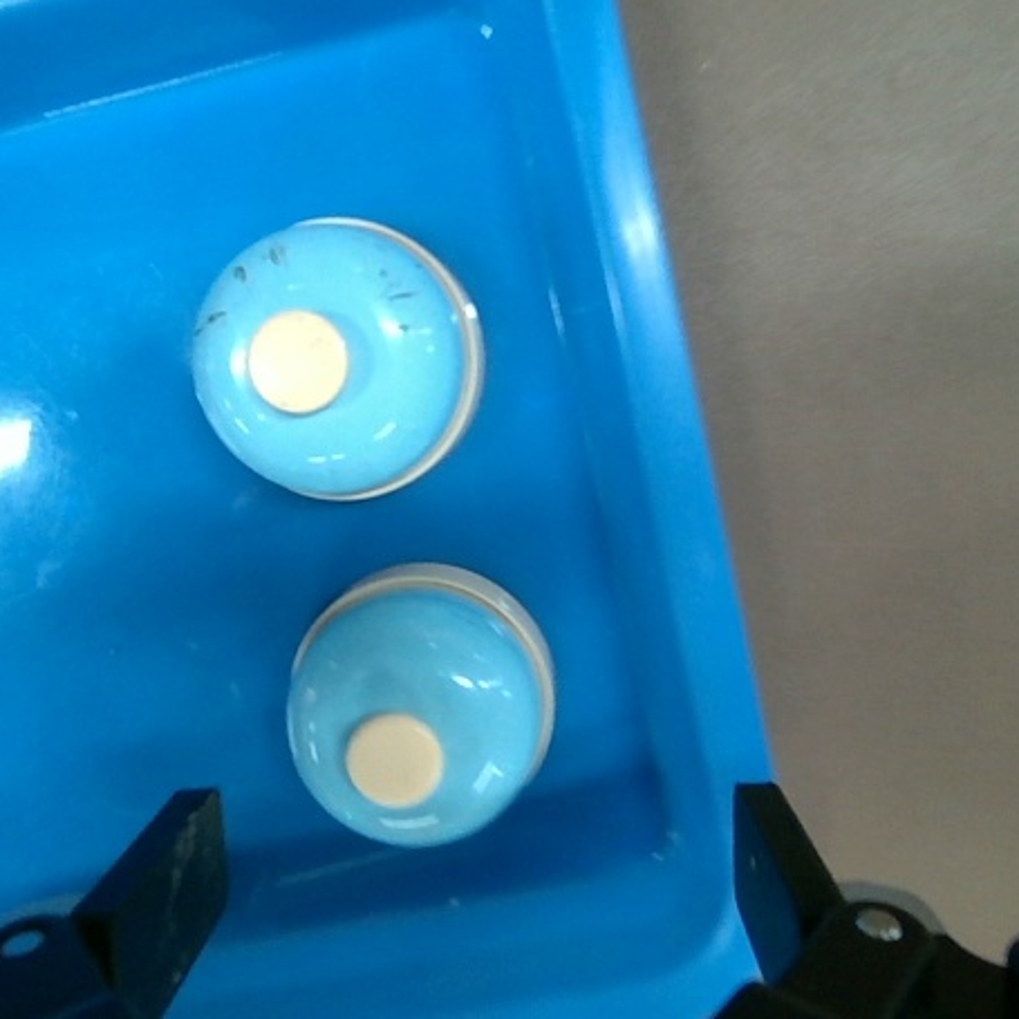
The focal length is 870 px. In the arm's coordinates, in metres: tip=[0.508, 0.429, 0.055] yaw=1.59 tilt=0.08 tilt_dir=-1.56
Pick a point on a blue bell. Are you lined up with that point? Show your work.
Blue bell: pixel (417, 706)
Spot straight below the gripper: (493, 749)
Offset right in the picture ≈ -0.016 m
Offset up in the picture ≈ 0.010 m
Picture right, in the arm's axes = (cos(yaw), sin(yaw)) = (cos(1.59), sin(1.59)) = (-0.019, 1.000)
Picture up, in the arm's axes = (-sin(yaw), cos(yaw)) = (-1.000, -0.019)
Move = offset right * picture right + offset up * picture up = -0.016 * (-0.019, 1.000) + 0.010 * (-1.000, -0.019) = (-0.010, -0.016) m
New position = tip + move = (0.508, 0.429) + (-0.010, -0.016) = (0.498, 0.413) m
Length of the move = sqrt((-0.010)^2 + (-0.016)^2) = 0.019 m
Lined up (within 0.02 m)? 0.019 < 0.02, so yes
